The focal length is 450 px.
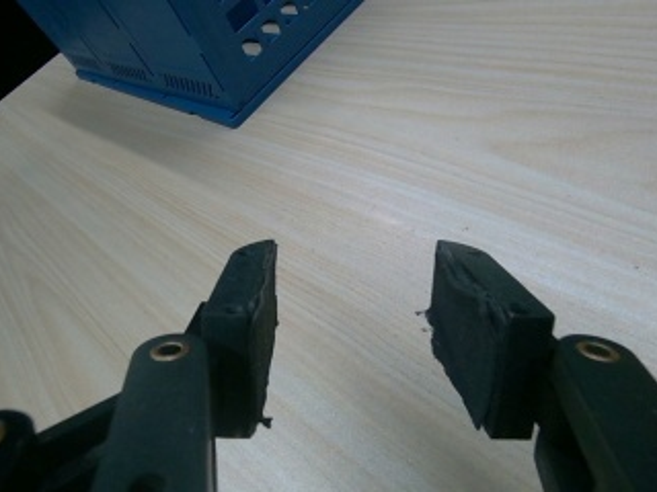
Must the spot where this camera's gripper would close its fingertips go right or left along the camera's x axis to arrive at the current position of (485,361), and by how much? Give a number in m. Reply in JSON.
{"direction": "right", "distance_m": 0.020}

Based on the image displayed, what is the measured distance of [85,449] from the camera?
6.1cm

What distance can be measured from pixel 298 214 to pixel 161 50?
14.6cm

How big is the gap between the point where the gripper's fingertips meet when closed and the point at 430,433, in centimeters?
6.1

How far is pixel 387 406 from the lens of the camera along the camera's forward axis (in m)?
0.144

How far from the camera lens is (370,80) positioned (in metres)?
0.249

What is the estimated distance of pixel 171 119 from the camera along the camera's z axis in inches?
11.72

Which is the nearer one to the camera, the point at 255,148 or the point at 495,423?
the point at 495,423

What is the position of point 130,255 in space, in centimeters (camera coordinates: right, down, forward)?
(-10.3, 0.5, 22.9)

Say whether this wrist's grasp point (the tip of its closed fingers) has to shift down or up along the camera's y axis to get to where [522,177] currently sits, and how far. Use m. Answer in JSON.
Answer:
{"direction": "up", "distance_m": 0.034}

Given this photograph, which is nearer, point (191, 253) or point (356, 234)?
point (356, 234)

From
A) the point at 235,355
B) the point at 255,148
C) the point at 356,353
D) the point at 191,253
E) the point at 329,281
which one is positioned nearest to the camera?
the point at 235,355

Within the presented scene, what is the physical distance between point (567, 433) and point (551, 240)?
107 millimetres

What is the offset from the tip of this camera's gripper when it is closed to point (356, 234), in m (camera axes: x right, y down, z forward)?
(0.006, -0.011, 0.076)

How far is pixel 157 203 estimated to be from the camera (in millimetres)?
248

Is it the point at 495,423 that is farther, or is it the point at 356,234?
the point at 356,234

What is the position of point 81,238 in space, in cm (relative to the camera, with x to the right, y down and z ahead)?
(-14.3, -0.4, 25.2)

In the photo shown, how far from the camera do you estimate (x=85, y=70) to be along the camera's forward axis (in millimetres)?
384

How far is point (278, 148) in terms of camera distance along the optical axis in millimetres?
241

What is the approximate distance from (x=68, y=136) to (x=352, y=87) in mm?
230

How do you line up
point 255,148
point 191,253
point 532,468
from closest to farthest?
point 532,468, point 191,253, point 255,148

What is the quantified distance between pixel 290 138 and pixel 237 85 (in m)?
0.050

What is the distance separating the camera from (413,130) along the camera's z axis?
214 mm

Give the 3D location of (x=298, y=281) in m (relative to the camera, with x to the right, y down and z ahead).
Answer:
(-0.012, 0.015, 0.184)

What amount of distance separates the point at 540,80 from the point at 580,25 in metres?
0.043

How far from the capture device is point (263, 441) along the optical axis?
0.150 metres

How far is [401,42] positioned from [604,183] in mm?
148
